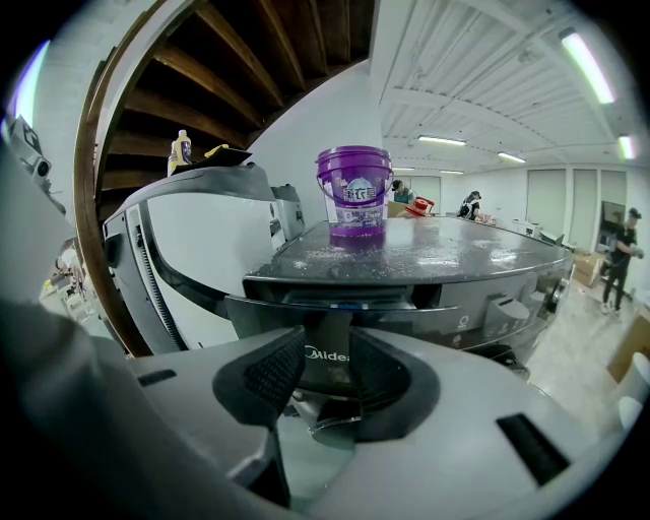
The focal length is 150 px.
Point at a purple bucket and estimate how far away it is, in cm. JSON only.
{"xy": [355, 176], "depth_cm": 26.9}
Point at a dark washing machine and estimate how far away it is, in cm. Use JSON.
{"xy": [459, 284], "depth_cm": 11.6}
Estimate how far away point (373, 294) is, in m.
0.137
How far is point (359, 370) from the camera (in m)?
0.087
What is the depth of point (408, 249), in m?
0.205
